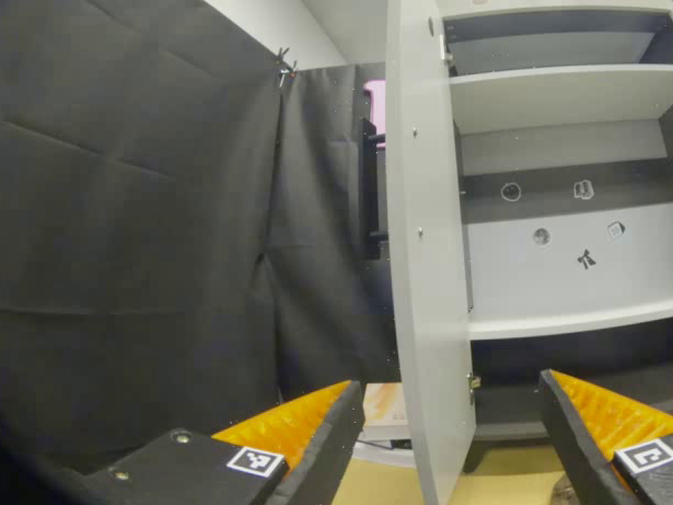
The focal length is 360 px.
**Question:** How far away does the surface at 220,402 sit from the point where this was shot?
**Answer:** 923 mm

**Question:** What is the Euclidean distance between the surface at 414,179 and the surface at 192,15?
**Answer:** 1249 mm

**Question:** From the camera, how far is the surface at 618,15?
**Answer:** 355 mm

**Question:** Which of the two, the surface at 192,15 or the surface at 542,359, is further from the camera?
**Answer:** the surface at 192,15

**Question:** Not the pixel distance, the real one: how far is the surface at 542,359 from the surface at 300,417?
**Answer:** 714 mm

**Question:** Is the surface at 414,179 less than 200 mm from the camera?
**Answer:** nope

**Question:** Depth of the surface at 300,417 from the viewer?
**Answer:** 137 mm

**Question:** What depth would a depth sensor at the camera report for the surface at 594,18?
**Answer:** 391 mm

